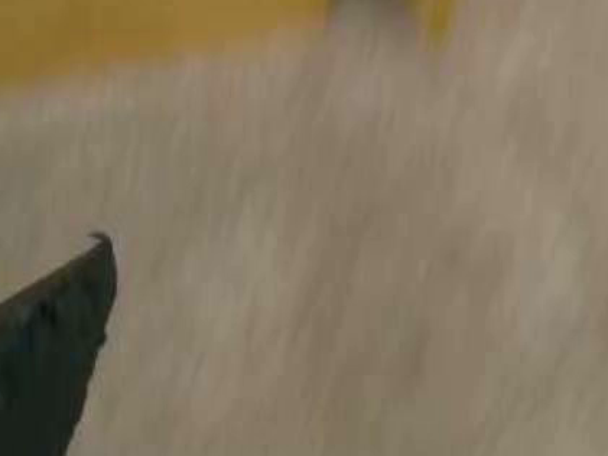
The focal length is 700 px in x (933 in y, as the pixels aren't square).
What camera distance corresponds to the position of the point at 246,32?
659 millimetres

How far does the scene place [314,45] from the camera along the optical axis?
2.145 ft

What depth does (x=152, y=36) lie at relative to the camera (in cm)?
63.5

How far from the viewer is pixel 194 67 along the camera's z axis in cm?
64.6

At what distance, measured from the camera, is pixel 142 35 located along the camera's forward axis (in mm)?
630
